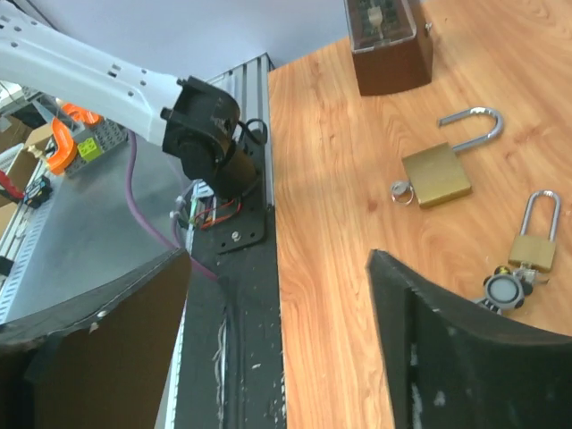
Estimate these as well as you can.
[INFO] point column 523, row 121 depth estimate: 386 mm
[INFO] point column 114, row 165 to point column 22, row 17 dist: 358 mm
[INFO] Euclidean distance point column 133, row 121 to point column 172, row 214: 172 mm
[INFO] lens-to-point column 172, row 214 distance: 539 mm
